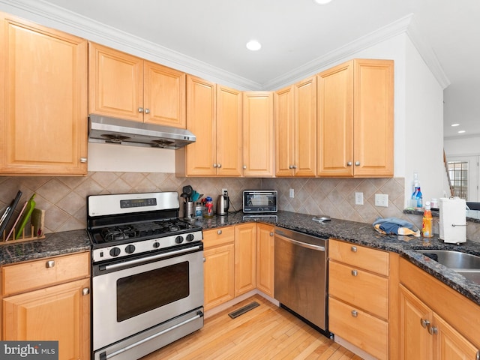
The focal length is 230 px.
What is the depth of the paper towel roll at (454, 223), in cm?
152.5
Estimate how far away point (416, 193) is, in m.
2.010
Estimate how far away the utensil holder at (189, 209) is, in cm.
252.1
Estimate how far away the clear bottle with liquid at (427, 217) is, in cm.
169.5
